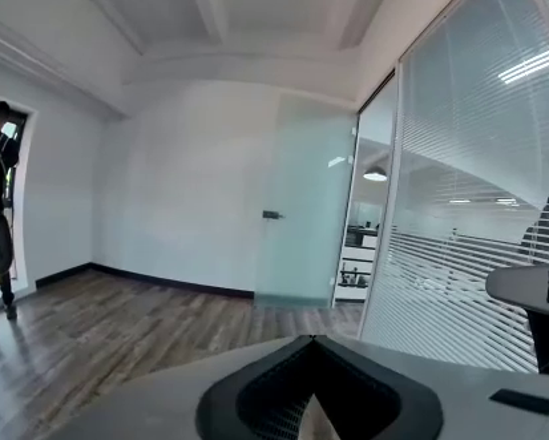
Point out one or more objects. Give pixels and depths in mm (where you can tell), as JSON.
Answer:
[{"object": "frosted glass door", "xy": [305, 212]}, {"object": "small dark handle", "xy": [274, 214], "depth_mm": 2085}]

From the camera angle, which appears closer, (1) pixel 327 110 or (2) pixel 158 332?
(2) pixel 158 332

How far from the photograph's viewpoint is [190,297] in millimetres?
2067

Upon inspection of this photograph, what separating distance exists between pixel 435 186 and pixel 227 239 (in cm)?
195.3

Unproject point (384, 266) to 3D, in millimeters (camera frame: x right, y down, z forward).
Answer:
(685, 287, 1110)

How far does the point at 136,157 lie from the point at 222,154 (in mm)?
1094

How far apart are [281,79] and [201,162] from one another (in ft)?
4.529

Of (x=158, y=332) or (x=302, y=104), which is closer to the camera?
(x=158, y=332)

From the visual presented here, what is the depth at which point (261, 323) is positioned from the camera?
169.8 cm

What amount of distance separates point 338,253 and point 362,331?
1.000 meters

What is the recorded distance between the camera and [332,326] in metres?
1.703

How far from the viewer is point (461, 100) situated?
60.2 centimetres

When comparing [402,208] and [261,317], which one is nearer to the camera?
[402,208]

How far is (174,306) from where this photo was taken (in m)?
1.818

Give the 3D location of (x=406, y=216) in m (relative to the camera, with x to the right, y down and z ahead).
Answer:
(0.738, -0.034, 0.988)

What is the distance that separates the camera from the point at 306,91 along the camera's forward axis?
219.6cm

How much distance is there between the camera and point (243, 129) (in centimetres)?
217.5

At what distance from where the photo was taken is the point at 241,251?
220.6 cm
